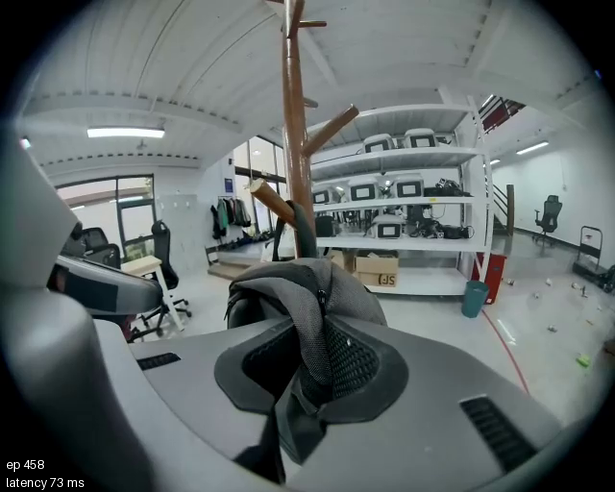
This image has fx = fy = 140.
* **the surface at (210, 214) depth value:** 339.3 cm
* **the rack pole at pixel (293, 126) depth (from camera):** 16.9 cm
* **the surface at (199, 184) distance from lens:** 304.2 cm
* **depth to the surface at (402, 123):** 104.7 cm
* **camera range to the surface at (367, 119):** 104.9 cm
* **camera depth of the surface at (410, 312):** 113.9 cm
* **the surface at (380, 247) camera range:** 123.3 cm
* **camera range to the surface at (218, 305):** 155.4 cm
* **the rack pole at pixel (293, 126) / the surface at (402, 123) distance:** 164.2 cm
